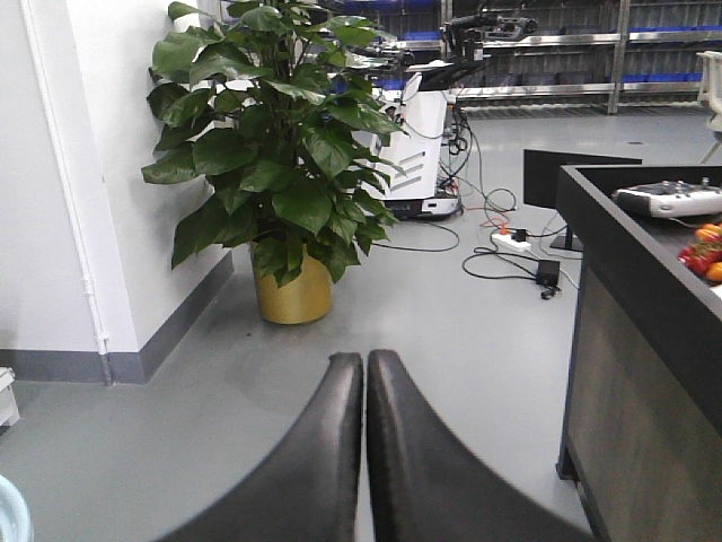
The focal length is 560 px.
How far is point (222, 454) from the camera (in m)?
1.456
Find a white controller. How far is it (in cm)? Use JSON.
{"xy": [676, 200], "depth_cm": 98.1}
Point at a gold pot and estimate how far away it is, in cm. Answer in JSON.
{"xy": [295, 291], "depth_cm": 201.4}
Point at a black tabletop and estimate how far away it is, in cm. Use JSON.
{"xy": [632, 226], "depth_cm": 84.6}
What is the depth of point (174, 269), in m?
1.981
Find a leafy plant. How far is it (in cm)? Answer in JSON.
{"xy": [283, 148], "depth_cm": 183.1}
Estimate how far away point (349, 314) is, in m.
2.172
